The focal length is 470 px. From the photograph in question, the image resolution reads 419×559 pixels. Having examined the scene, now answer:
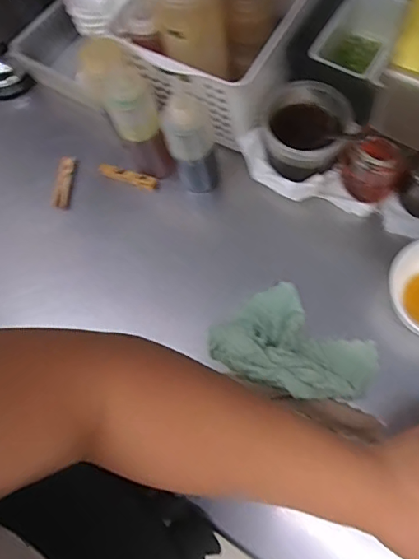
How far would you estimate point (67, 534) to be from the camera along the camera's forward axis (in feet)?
2.53

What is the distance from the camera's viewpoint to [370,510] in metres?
0.34

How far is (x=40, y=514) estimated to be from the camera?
0.77m

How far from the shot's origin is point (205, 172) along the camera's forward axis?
0.55 metres

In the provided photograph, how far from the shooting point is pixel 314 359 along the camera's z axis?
1.599 feet

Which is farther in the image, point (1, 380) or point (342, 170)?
point (342, 170)

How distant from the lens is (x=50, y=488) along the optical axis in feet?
2.53

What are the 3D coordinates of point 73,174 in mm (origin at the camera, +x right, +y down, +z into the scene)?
(-169, -133, 601)

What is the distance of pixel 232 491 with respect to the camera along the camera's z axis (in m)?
0.32

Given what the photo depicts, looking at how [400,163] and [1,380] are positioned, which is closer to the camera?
[1,380]

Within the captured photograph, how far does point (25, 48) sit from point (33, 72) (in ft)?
0.11

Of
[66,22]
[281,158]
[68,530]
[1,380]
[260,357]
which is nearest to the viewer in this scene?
[1,380]

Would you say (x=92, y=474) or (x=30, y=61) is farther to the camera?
(x=92, y=474)

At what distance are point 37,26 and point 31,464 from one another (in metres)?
0.58

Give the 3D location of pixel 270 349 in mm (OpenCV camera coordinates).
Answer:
(62, 68, 477)

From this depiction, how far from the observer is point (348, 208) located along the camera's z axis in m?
0.54

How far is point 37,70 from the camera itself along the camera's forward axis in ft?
2.16

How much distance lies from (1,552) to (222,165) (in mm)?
485

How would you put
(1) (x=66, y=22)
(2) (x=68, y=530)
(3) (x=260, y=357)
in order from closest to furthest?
(3) (x=260, y=357) < (1) (x=66, y=22) < (2) (x=68, y=530)

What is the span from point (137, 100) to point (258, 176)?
0.17 meters

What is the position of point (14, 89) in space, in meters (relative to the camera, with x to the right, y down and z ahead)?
(-0.269, -0.265, 0.658)

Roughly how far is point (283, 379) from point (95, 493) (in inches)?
18.28

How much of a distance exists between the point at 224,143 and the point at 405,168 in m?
0.22
